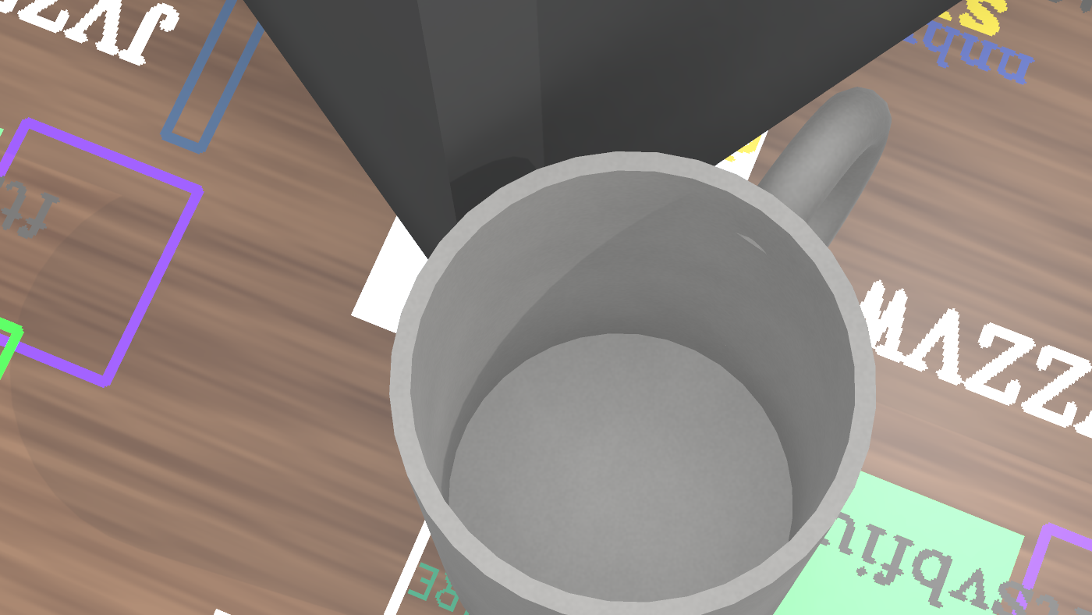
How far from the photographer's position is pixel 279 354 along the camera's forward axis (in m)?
0.40

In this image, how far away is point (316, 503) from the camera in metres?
0.39

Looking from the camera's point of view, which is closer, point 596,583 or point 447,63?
point 447,63

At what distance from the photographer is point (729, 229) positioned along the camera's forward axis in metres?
0.32

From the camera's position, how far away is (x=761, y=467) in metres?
0.38

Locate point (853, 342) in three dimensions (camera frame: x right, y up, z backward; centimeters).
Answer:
(4.4, -0.5, -29.7)

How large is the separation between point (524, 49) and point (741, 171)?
0.12 m

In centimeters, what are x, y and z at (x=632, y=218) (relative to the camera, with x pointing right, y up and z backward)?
(1.4, 1.4, -32.6)

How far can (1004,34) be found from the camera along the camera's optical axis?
412 millimetres

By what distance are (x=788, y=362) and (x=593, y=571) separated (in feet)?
0.19

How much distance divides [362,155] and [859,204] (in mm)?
96

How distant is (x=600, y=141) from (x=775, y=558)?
0.290 ft

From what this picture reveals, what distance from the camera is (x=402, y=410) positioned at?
295 millimetres

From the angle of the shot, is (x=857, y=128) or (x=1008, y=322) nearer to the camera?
(x=857, y=128)

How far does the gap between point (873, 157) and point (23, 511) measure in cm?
17.0

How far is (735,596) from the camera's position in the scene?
287 millimetres

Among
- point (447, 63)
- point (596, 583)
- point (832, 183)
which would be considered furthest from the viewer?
point (596, 583)

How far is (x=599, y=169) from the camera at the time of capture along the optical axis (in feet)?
1.00

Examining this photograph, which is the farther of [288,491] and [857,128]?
[288,491]

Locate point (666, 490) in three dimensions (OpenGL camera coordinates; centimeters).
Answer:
(2.2, -3.4, -38.3)

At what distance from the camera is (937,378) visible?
1.287 ft

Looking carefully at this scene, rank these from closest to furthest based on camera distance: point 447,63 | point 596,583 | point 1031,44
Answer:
point 447,63, point 596,583, point 1031,44

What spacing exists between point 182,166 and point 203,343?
3.6cm
